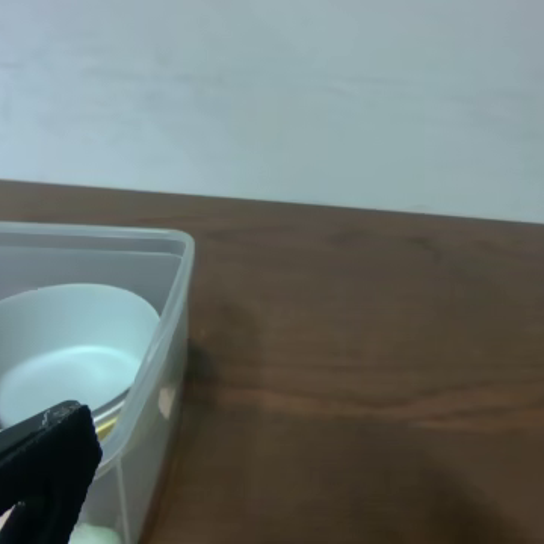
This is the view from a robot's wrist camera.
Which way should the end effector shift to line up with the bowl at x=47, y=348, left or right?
left

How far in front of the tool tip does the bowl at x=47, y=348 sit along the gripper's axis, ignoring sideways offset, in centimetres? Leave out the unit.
18.6

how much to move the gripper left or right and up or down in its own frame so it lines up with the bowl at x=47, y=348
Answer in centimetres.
left: 17.5; down: 10.1

